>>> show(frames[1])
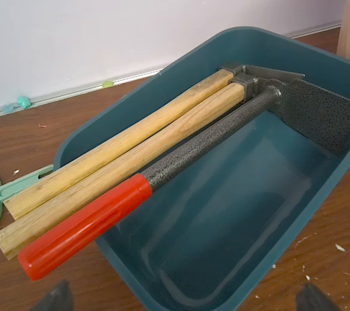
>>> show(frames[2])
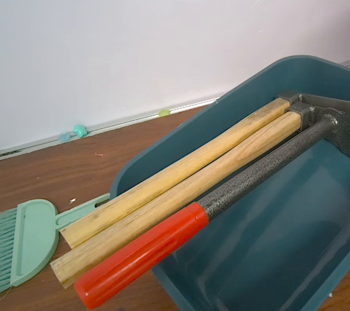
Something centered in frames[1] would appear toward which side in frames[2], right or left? right
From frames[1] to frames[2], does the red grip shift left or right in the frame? right
